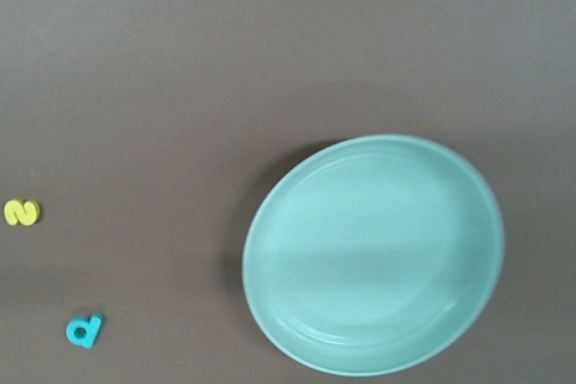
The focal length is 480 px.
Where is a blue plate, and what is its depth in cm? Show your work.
Pixel: (375, 245)
Opposite edges: (243, 255), (502, 255)
Apparent size = 502 - 243 = 259 px
Actual size ~ 19.6 cm
Distance from the camera = focal length * actual size / apparent size = 480 * 19.6 / 259 = 36.3 cm
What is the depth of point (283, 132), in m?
0.358
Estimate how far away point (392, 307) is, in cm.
39.8
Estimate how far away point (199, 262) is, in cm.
39.1
